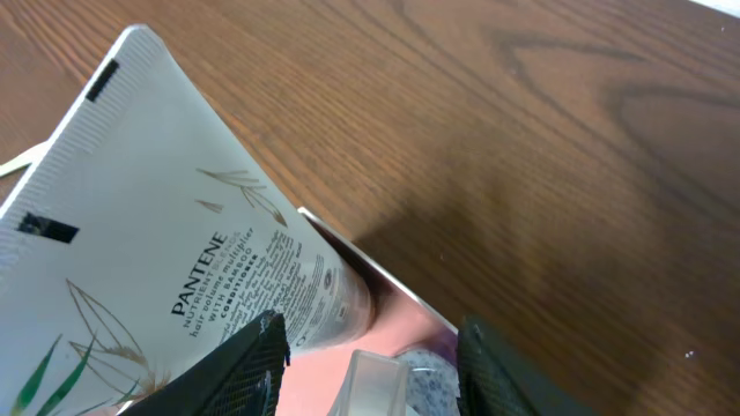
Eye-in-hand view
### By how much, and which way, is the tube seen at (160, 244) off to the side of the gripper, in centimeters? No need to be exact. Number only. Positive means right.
-4

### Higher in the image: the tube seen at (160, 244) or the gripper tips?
the tube seen at (160, 244)

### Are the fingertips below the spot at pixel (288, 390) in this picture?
no

